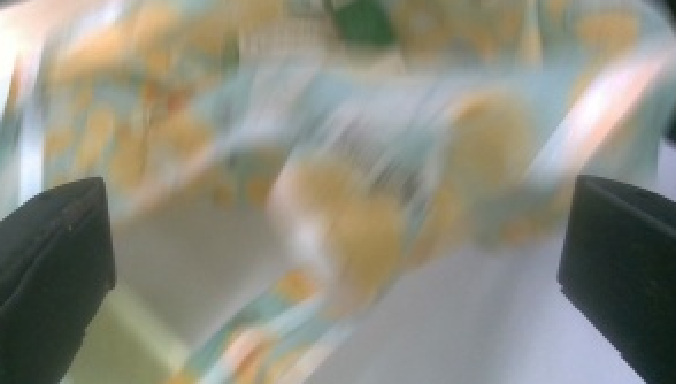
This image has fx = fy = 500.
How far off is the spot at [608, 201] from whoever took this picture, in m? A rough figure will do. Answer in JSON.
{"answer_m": 0.08}
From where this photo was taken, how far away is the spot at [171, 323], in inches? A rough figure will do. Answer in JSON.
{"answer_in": 11}
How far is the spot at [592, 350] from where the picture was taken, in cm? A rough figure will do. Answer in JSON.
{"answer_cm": 34}
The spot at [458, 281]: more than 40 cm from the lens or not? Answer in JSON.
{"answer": false}
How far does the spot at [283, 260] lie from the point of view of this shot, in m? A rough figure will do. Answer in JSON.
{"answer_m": 0.32}
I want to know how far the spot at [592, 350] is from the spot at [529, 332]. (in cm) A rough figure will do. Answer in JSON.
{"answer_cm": 4}
